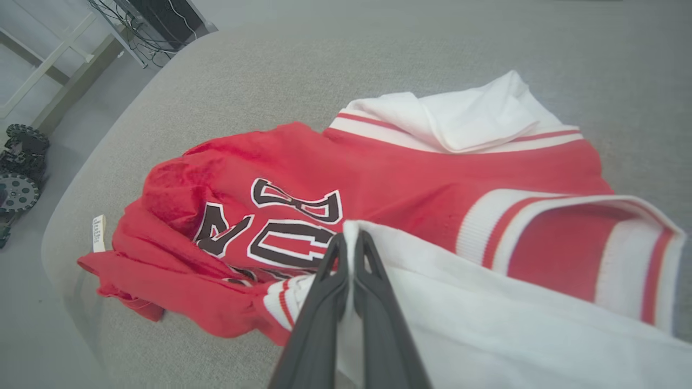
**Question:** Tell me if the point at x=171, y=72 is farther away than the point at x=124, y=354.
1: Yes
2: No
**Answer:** 1: Yes

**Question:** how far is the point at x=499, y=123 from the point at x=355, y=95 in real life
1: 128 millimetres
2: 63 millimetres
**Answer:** 1: 128 millimetres

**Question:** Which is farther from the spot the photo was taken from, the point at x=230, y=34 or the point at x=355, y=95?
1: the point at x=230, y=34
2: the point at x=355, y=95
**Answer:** 1: the point at x=230, y=34

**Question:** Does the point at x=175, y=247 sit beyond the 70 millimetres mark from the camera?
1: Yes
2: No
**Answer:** 1: Yes

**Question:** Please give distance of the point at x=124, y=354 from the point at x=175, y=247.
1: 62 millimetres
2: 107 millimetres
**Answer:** 2: 107 millimetres

